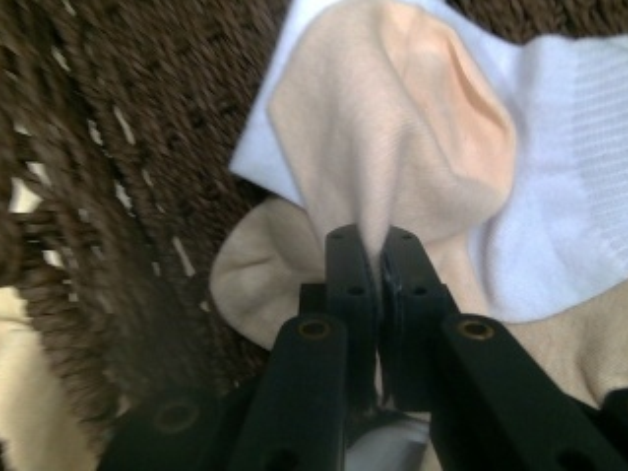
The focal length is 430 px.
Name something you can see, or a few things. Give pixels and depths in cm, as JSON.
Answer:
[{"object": "white sock", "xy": [625, 158], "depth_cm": 11.9}, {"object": "beige sock", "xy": [386, 127], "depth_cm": 9.4}]

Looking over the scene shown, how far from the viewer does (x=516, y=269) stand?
127 mm

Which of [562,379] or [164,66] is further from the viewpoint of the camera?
[164,66]

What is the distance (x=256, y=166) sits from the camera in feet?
0.45

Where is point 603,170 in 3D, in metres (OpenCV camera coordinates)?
(0.085, -0.019, 0.121)

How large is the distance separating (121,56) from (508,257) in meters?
0.15

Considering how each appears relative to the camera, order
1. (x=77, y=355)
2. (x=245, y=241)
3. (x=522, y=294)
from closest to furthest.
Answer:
(x=77, y=355), (x=522, y=294), (x=245, y=241)

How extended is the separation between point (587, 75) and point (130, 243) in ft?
0.48

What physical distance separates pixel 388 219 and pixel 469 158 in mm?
28

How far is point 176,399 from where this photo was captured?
6.0 cm

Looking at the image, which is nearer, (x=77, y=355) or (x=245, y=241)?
(x=77, y=355)

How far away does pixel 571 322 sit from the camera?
0.12 metres

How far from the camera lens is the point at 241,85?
15.3 cm

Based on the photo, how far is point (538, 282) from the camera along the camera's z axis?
0.413ft

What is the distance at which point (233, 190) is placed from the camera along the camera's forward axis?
0.15 metres

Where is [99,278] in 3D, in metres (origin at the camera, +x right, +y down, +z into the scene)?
(-0.056, 0.011, 0.114)

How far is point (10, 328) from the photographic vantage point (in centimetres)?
17.3

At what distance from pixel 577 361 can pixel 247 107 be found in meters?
0.13
